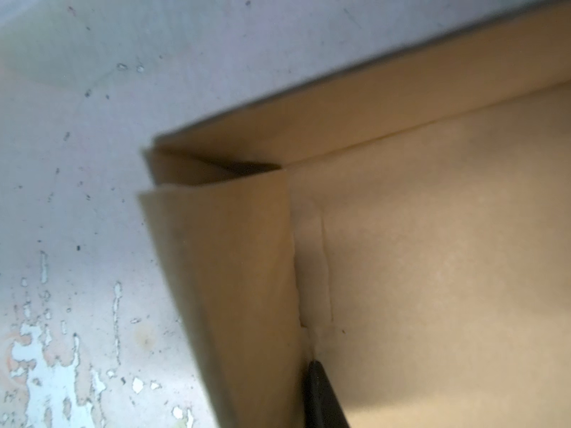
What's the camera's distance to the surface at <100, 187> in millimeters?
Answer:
124mm
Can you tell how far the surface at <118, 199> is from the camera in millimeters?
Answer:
122mm
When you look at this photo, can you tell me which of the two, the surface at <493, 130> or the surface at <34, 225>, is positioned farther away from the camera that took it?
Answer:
The surface at <34, 225>
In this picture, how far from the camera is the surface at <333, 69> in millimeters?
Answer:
101mm
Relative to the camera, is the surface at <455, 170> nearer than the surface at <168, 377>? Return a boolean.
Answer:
True
